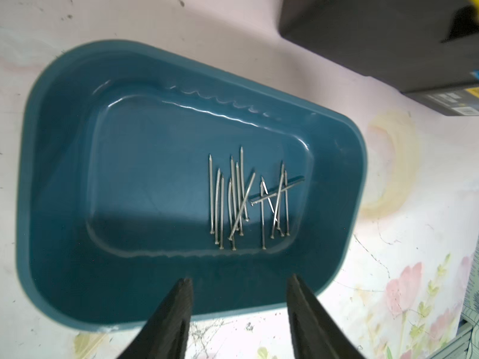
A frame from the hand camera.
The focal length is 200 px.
The Euclidean distance from the gripper fingertips to the nail at pixel <277, 201> is 13.9cm.
